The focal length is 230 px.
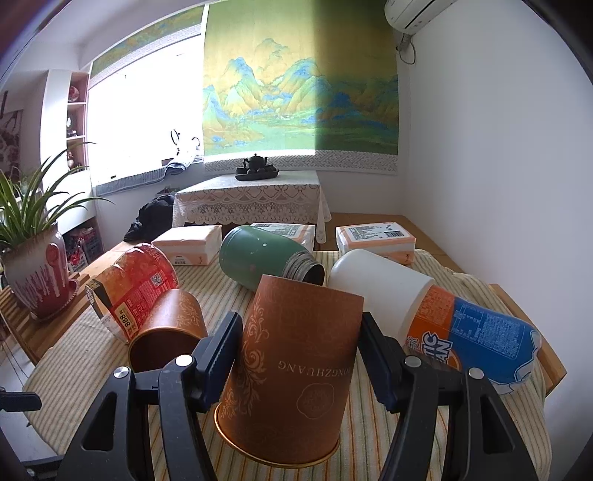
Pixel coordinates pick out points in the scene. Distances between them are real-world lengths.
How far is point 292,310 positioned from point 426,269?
302 mm

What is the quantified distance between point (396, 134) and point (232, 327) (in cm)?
175.4

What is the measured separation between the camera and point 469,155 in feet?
2.522

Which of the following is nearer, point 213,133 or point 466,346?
point 466,346

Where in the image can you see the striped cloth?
(73, 376)

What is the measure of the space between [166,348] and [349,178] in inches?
63.65

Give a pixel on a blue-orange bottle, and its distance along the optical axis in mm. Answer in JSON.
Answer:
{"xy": [474, 336], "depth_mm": 129}

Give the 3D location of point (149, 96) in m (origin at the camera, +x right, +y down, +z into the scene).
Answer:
(-1.501, -1.624, 1.503)

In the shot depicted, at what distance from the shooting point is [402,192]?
158.4 cm

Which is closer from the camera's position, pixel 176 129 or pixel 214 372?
pixel 214 372

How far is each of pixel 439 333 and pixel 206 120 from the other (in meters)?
1.839

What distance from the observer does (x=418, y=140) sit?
1251 mm

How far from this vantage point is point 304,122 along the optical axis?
4.595 feet

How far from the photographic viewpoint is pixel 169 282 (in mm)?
223

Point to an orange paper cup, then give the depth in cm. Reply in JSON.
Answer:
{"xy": [292, 369], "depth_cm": 8.0}

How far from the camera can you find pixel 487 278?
2.369ft

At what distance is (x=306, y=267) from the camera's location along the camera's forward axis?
228 millimetres

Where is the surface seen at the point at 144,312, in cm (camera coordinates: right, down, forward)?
(-15.6, 5.7, 19.0)

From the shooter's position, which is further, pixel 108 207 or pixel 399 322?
pixel 108 207

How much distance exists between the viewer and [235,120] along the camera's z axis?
55.30 inches
